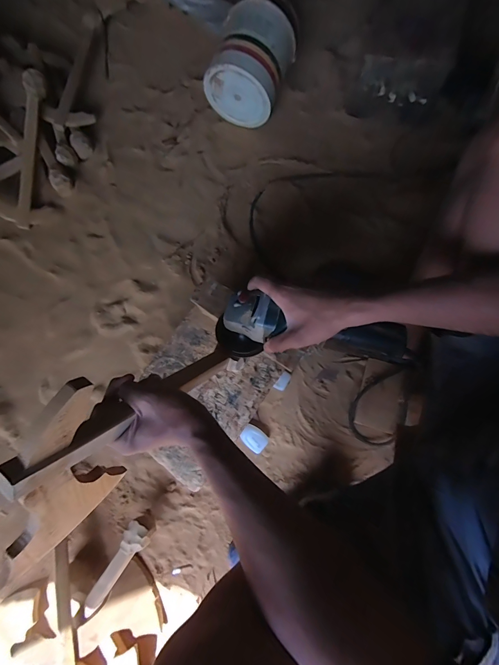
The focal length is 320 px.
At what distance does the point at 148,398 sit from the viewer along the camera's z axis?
0.348 meters

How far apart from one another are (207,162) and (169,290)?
0.362m

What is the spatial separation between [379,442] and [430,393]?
27.9 cm

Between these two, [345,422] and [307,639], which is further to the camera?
[345,422]

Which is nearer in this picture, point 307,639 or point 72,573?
point 307,639

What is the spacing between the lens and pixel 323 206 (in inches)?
31.70

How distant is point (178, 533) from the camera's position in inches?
26.54

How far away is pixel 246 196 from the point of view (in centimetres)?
83.1

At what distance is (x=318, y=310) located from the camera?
38.7 centimetres

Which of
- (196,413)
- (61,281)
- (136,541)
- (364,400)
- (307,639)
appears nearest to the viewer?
(307,639)

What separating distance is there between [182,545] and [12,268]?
2.563 feet

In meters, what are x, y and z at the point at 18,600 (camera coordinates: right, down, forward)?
(-0.459, 0.532, 0.634)

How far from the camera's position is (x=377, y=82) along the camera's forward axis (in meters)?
0.756

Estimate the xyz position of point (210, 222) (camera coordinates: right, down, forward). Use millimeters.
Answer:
(-100, -282, 820)

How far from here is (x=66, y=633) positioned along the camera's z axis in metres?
0.562

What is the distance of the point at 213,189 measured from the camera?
836 millimetres

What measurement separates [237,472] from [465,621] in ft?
0.872

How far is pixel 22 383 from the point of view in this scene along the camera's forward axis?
753 mm

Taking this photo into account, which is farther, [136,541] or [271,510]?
[136,541]

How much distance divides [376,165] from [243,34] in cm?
43.2

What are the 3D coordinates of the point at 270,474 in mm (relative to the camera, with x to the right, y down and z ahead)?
(45, 304, 685)

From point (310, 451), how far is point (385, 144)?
31.22 inches

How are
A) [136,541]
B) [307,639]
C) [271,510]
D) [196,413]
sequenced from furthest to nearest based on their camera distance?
[136,541] > [196,413] > [271,510] > [307,639]
